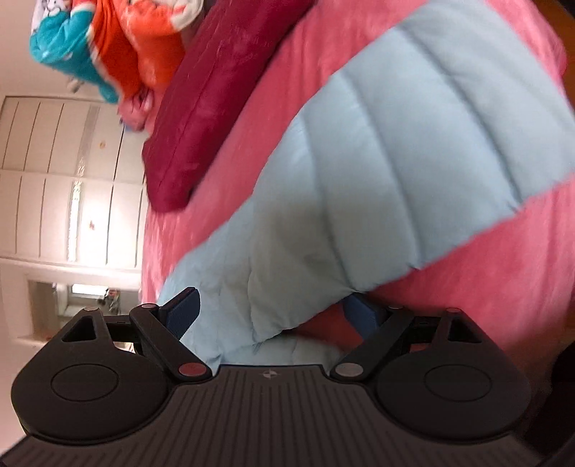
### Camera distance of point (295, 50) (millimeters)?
around 217 millimeters

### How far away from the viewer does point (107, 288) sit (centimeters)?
around 241.3 centimeters

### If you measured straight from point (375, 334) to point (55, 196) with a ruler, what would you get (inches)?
around 103.0 inches

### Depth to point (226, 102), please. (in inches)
around 11.0 inches

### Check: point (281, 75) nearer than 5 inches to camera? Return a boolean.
false

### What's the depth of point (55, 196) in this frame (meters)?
around 1.719 meters

